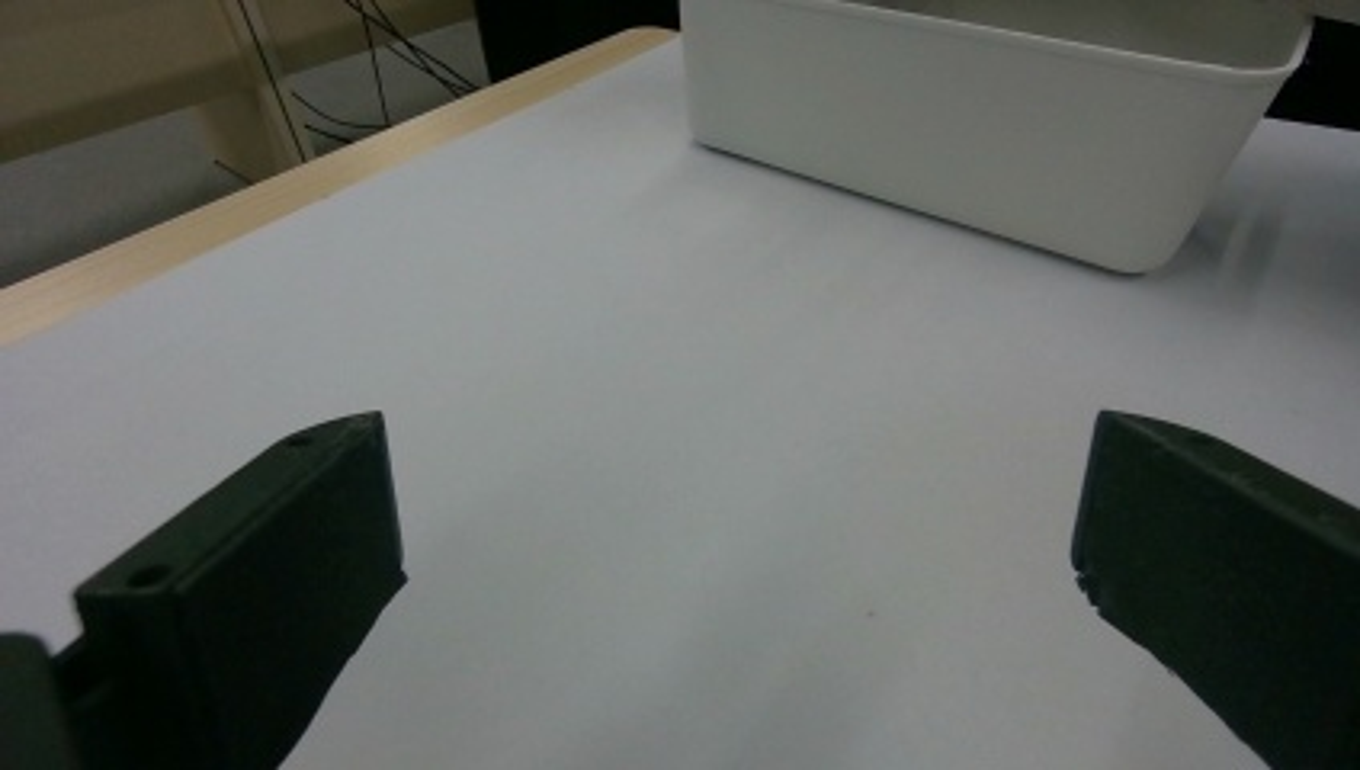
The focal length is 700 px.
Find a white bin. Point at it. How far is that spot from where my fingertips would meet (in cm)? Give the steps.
Where the fingertips would meet: pixel (743, 425), depth ≈ 11.2 cm
White bin: pixel (995, 129), depth ≈ 31.0 cm
Forward = object depth - fingertip depth = 31.0 - 11.2 = 19.8 cm
Right of the fingertips ≈ 13.2 cm
Down from the fingertips ≈ -12.1 cm
Total distance = √(forward² + right² + down²) = √(19.8² + 13.2² + (-12.1)²) = 26.7 cm
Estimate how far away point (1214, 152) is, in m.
0.271
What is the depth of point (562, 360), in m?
0.285
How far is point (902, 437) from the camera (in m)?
0.252
